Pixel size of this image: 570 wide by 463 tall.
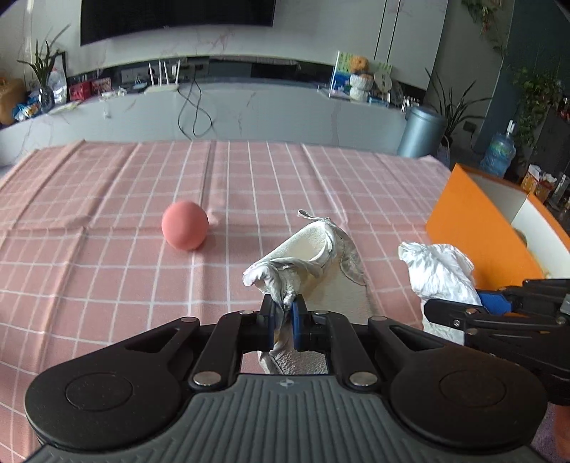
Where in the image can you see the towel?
[310, 256]

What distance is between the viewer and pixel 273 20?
1112mm

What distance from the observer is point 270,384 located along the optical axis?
0.059m

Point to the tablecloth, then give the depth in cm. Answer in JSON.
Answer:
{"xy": [106, 199], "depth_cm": 33.4}

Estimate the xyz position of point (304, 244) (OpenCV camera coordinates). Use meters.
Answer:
(0.012, 0.004, 0.179)

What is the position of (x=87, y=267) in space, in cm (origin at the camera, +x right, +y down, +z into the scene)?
(-23.1, 3.3, 24.3)

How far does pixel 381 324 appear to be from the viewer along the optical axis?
90 millimetres

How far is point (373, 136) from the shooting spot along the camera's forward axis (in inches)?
61.30

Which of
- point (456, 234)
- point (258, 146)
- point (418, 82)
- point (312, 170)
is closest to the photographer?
point (456, 234)

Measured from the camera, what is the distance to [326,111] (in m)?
1.414

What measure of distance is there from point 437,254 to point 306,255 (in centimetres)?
10.7

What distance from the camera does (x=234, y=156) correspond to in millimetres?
464

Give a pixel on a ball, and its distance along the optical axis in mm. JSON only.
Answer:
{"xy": [184, 225], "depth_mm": 261}

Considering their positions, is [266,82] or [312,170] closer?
[312,170]

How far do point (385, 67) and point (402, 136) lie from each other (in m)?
0.500

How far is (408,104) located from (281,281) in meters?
1.830

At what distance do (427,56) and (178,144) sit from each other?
187.9 centimetres

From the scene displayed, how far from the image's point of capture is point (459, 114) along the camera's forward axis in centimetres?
150.9

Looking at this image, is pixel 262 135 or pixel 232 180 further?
pixel 262 135

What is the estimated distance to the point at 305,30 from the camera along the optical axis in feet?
4.083
